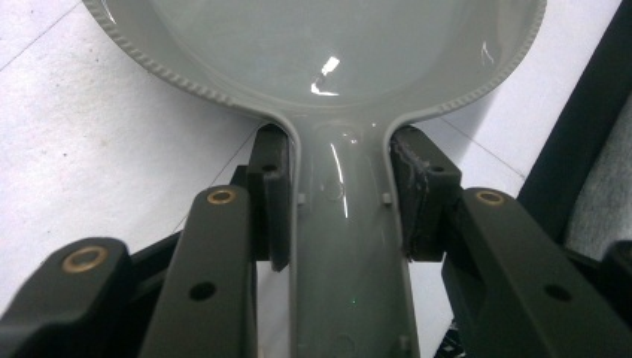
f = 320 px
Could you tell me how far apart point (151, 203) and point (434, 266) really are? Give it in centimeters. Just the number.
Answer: 11.2
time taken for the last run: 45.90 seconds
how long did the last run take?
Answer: the last run took 45.90 seconds.
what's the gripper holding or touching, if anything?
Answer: the handle of a glossy grey object
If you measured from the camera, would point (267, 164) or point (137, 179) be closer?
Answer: point (267, 164)
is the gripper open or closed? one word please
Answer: closed
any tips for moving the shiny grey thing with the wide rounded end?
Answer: keep it steady and level so the wide end doesn't tip or knock into anything.
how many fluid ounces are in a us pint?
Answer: there are 16 us fluid ounces in a us pint.
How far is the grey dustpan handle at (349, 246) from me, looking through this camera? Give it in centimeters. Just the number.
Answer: 8.6
